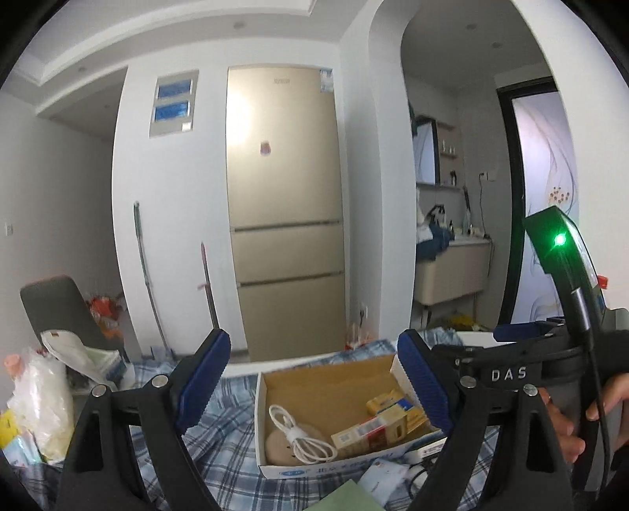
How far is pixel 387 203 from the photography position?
1.259 m

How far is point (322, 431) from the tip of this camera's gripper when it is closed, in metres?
0.253

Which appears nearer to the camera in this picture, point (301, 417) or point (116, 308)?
point (301, 417)

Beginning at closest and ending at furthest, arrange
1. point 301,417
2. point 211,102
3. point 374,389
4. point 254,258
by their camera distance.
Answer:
point 301,417, point 374,389, point 254,258, point 211,102

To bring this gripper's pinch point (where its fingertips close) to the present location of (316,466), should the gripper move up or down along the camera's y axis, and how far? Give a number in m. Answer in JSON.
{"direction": "down", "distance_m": 0.190}

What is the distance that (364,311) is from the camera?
63.34 inches

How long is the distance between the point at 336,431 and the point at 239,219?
3.027ft

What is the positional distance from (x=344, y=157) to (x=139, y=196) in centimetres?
146.6

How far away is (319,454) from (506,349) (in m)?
0.231

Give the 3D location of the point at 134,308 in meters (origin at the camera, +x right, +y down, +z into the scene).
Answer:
(-1.329, 0.318, 1.404)

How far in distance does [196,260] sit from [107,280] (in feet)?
7.358

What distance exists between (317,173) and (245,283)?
0.606m

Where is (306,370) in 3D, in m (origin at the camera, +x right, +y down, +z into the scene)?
(-0.013, 0.176, 0.377)

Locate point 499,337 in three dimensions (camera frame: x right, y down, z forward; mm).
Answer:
(197, 77, 193)

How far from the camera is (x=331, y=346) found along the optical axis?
4.140ft

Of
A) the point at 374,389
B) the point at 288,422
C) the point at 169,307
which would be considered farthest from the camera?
the point at 169,307

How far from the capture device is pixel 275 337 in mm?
1170

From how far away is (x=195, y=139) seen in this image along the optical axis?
4.268ft

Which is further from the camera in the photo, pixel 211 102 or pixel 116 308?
pixel 116 308

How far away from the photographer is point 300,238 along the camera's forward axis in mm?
1098

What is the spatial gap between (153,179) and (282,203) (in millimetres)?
1011

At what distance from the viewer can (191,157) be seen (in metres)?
1.321

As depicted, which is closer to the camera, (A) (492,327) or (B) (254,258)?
(B) (254,258)

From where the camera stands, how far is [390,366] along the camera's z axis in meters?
0.402

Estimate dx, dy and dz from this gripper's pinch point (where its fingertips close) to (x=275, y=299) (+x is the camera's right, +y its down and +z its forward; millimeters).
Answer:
(-185, 126, 998)

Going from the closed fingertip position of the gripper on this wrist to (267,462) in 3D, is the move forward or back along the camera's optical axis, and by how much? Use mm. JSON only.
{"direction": "forward", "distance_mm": 86}

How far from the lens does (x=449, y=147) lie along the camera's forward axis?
5.692 feet
